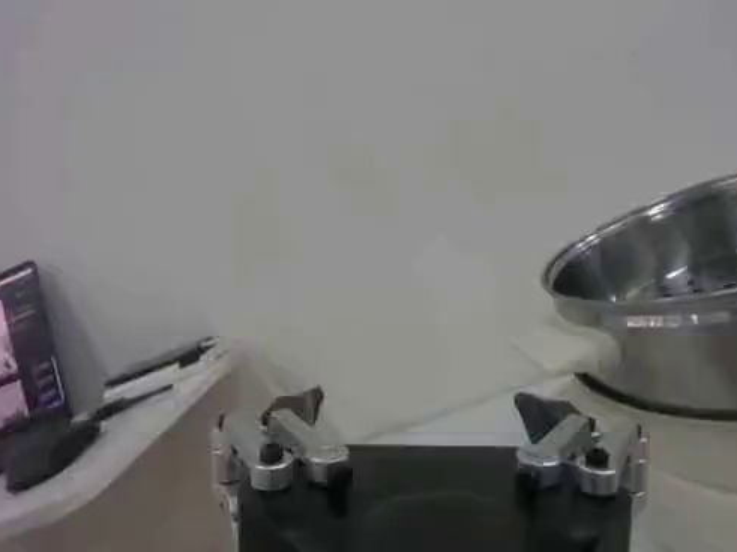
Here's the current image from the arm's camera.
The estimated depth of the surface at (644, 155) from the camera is 61.3 centimetres.
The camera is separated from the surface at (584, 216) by 64.7 centimetres.
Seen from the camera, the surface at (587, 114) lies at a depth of 61.5 centimetres.
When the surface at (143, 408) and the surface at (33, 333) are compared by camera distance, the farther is the surface at (33, 333).
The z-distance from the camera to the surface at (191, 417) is 80.2 centimetres.
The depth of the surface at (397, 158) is 67.3 centimetres.
